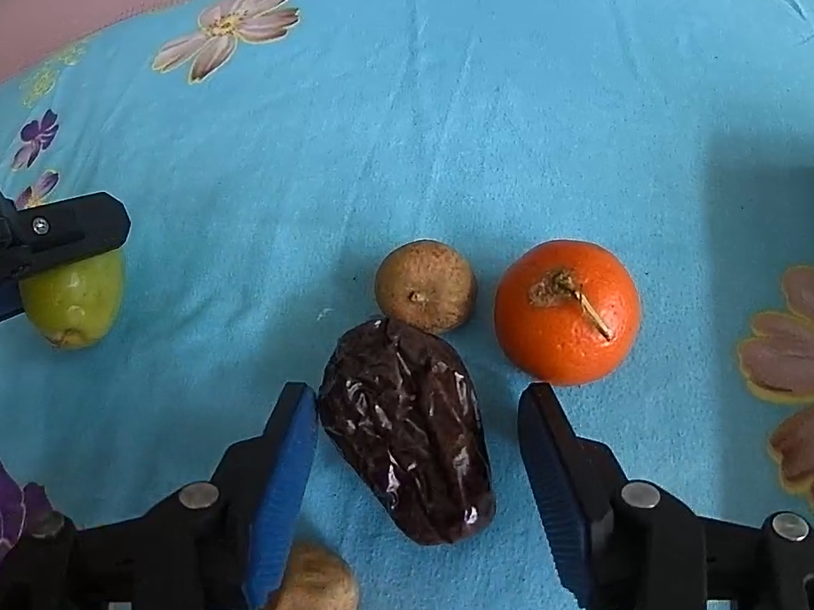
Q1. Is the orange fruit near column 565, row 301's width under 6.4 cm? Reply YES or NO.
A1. YES

